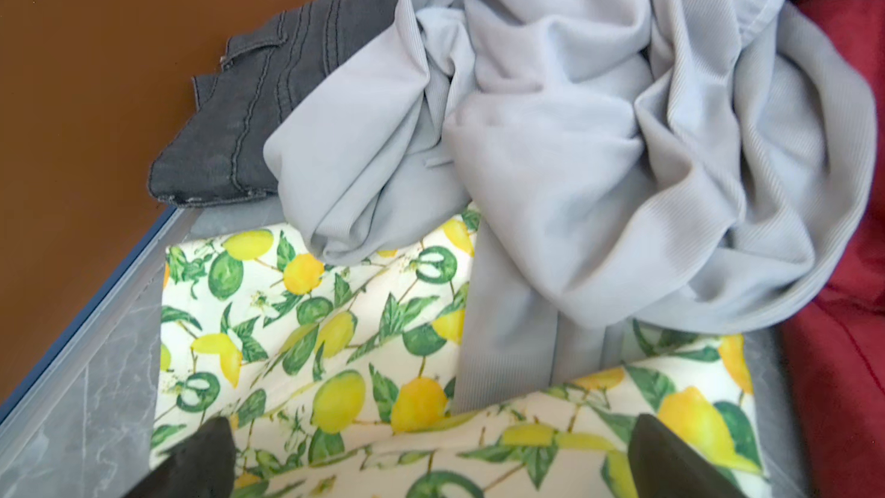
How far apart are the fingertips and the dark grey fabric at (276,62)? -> The separation between the fingertips and the dark grey fabric at (276,62) measures 26.6 cm.
